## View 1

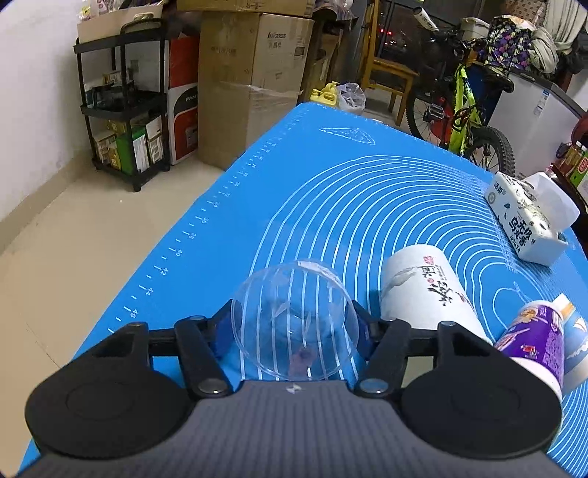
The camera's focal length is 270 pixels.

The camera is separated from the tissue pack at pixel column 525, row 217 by 250 millimeters.
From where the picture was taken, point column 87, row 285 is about 594 millimeters away.
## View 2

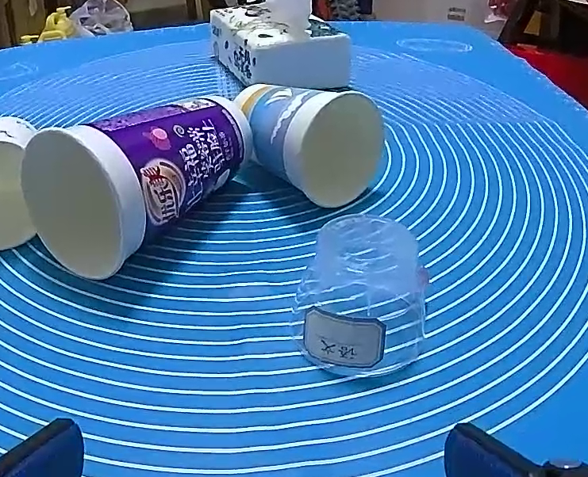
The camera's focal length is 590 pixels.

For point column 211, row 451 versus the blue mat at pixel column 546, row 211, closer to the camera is point column 211, row 451.
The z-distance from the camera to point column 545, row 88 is 546 millimeters.
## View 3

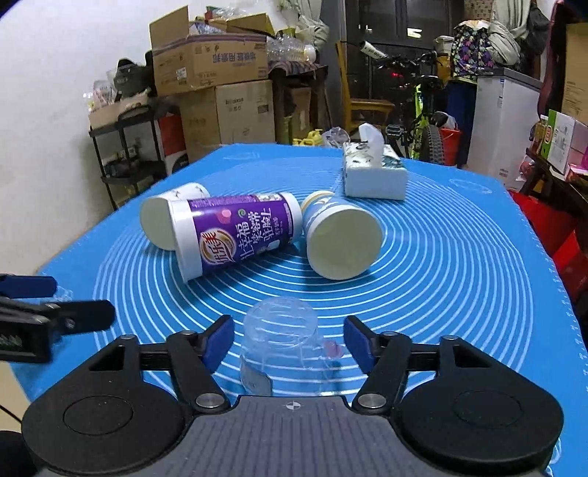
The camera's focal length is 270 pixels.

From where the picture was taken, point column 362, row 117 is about 1974 millimeters away.
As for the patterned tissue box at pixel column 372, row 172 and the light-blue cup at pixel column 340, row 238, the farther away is the patterned tissue box.
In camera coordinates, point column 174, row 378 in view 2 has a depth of 239 millimeters.
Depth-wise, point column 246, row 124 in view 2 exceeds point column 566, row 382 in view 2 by 107 millimeters.
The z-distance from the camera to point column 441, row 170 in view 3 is 481 millimeters.
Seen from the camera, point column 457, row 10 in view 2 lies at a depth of 1521 millimeters.
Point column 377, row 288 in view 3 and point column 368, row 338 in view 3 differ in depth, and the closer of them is point column 368, row 338 in view 3.
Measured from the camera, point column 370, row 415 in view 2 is 226 millimeters away.
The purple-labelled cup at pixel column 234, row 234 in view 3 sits 232 millimeters from the camera.
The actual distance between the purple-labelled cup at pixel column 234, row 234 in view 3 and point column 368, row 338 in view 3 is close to 160 millimeters.
